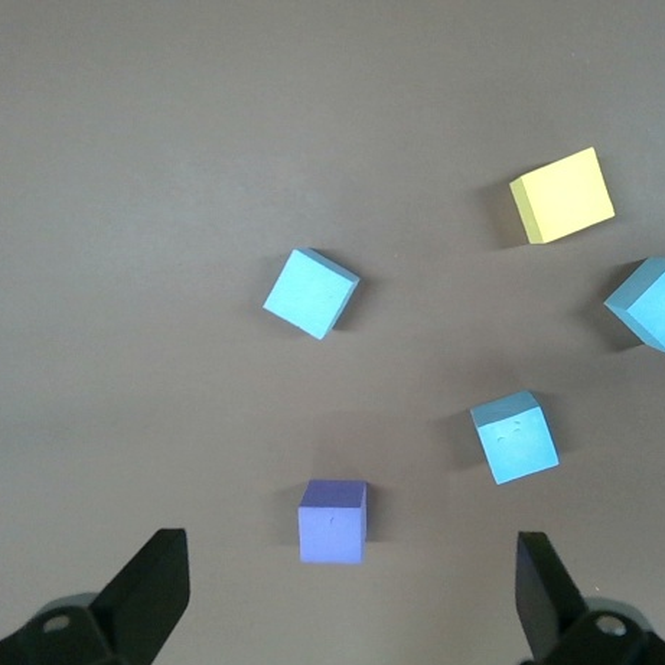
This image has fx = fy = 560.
Prompt: How much distance separates the camera from the purple cube near (332, 508)?
Response: 53.4 centimeters

Prompt: How broad is the purple cube near (332, 508)?
Response: 6.4 centimeters

Prompt: Quick check: width of the light blue foam cube near (512, 426)?
Response: 6.1 centimeters

Prompt: What's the actual width across the yellow cube near (563, 198)?
Response: 7.1 centimeters

